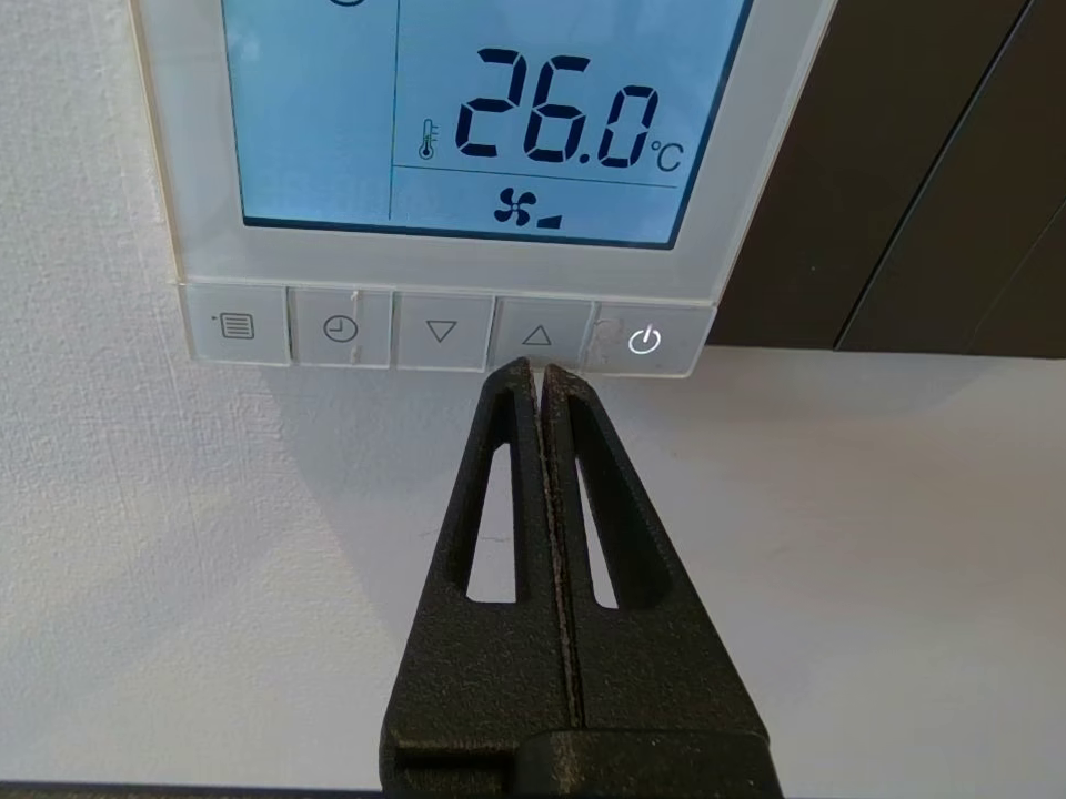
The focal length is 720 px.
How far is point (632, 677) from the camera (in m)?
0.074
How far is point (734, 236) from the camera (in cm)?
10.9
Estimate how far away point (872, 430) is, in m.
0.165
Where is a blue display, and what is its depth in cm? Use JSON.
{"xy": [450, 118], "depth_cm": 9.2}
